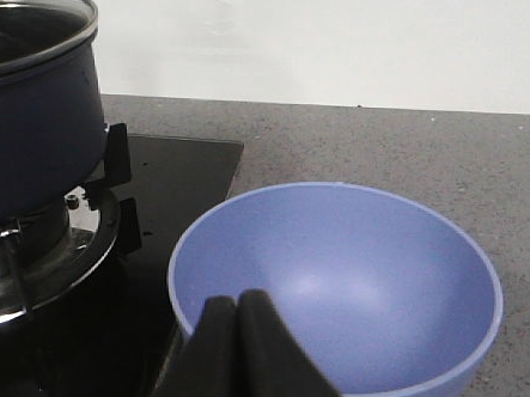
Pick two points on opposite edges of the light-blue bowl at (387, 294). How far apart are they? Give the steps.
True size ≈ 14.7 cm
Edge pixels: (198, 219), (482, 358)
Apparent size = sqrt((482 - 198)^2 + (358 - 219)^2) = 316 px
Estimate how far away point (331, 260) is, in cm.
34.6
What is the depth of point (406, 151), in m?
0.51
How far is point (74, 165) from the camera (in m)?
0.34
